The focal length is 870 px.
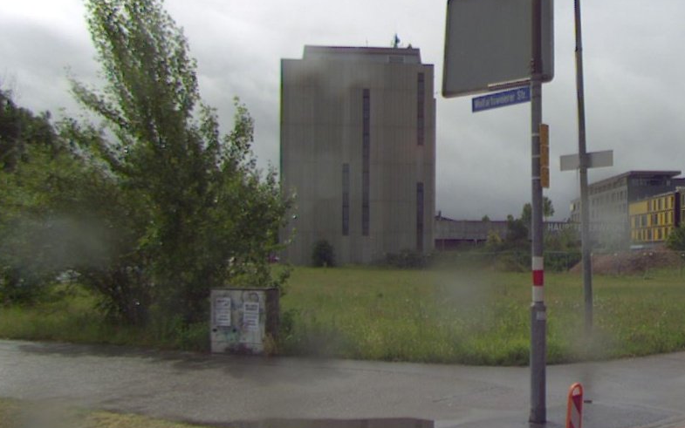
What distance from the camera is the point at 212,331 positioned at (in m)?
14.2

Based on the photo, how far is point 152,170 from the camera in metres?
14.7

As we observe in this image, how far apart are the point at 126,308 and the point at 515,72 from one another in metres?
11.2

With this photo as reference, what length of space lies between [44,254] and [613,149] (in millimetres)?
10554

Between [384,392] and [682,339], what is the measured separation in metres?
6.37

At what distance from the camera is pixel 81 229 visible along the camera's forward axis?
16439 millimetres

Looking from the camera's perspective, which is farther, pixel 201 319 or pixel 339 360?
pixel 201 319

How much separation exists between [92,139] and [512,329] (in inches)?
311

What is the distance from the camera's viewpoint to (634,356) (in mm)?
12593

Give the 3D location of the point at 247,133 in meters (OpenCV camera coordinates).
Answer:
(-1.65, -1.39, 16.31)

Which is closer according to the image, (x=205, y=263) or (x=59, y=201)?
(x=205, y=263)

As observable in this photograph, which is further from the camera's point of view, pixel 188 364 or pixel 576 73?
pixel 576 73

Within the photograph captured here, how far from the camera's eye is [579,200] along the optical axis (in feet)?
45.9

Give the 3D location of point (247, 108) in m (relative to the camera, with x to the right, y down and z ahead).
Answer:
(-1.65, -1.83, 16.33)

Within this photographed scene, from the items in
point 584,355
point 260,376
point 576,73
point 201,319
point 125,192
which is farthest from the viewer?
point 125,192

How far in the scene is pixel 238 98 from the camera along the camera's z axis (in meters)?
15.8

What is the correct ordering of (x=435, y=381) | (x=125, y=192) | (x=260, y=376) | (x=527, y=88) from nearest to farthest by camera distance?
(x=527, y=88) → (x=435, y=381) → (x=260, y=376) → (x=125, y=192)

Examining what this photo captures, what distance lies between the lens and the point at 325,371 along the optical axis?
11772 mm

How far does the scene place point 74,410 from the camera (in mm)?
9183

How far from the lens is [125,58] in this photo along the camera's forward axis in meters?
15.8

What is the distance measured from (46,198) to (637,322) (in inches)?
452

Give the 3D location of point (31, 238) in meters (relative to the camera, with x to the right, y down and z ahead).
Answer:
(-5.54, 0.45, 16.93)

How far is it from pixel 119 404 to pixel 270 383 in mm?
1914
